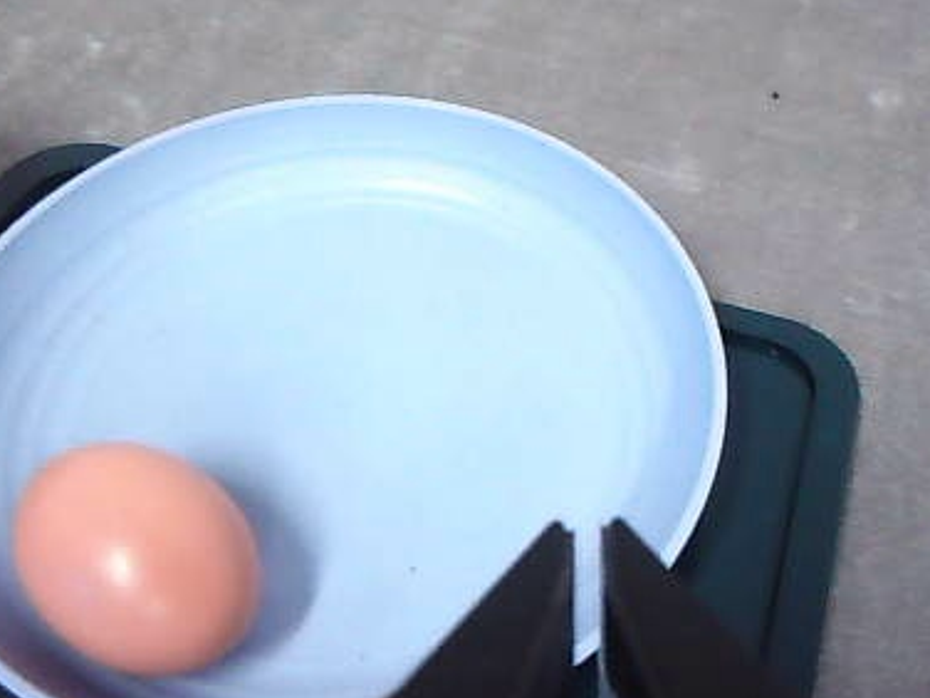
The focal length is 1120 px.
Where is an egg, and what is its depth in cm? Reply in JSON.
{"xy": [137, 558], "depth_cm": 23.0}
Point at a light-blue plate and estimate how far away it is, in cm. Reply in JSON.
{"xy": [416, 293], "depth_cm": 32.3}
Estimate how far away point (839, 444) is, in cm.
30.1
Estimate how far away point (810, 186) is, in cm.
37.8
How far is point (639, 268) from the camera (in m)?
0.312
